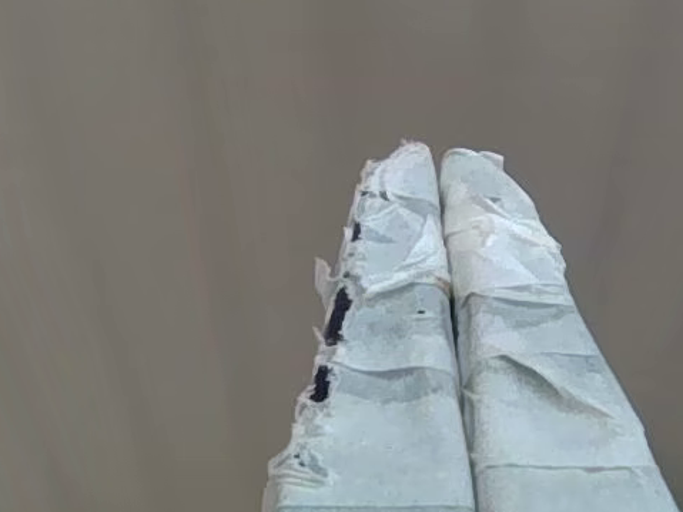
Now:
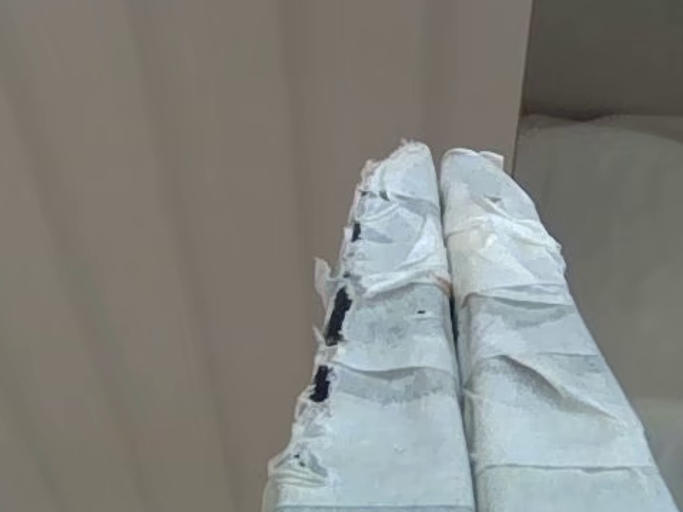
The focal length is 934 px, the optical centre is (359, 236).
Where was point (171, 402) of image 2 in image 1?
[575, 110]
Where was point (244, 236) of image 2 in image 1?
out of view
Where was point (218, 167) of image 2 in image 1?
out of view
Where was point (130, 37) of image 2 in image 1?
out of view
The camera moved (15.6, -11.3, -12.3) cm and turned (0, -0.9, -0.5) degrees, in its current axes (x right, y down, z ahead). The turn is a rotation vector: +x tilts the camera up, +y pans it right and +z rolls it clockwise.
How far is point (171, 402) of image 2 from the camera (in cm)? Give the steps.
Match in image 1: (575, 110)
Lens distortion: small
Corrected for the turn = (575, 110) rotated by (0, 0.9, 0.5) degrees = (592, 111)
Disparity in x = 592 − 171 = 421 px
Pixels from centre = 592 − 359 = 233 px
Depth = (focal length × move right − pixels from centre × move ahead) ÷ disparity = (934 × 15.6 − 233 × (-12.3)) ÷ 421 = (14570.4 − (-2865.9)) ÷ 421 = 17436.3 ÷ 421 = 41.4 cm
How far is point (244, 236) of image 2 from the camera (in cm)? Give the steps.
Match in image 1: out of view, so can't triangulate
Depth by eye ≈ 34.9 cm
